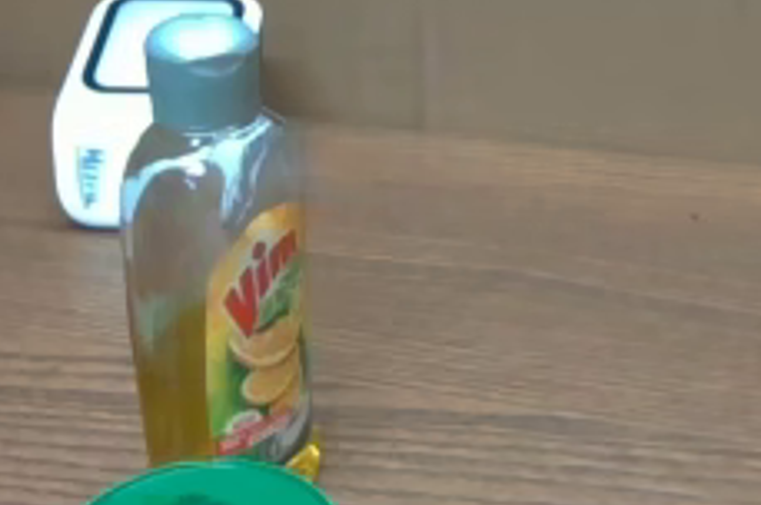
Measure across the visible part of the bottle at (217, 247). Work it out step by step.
Physical size: about 5.1 cm
Edge pixels: (125, 254), (304, 242)
Size in pixels = sqrt((304 - 125)^2 + (254 - 242)^2) = 179 px
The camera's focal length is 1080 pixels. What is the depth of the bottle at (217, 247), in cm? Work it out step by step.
Depth = focal length * physical size / size in pixels = 1080 * 5.1 / 179 = 30.8 cm
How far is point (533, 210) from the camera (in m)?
0.566
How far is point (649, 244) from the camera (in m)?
0.538
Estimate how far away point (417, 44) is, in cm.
64.3
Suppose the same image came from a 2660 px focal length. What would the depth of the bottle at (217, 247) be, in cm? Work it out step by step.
Depth = focal length * physical size / size in pixels = 2660 * 5.1 / 179 = 75.8 cm
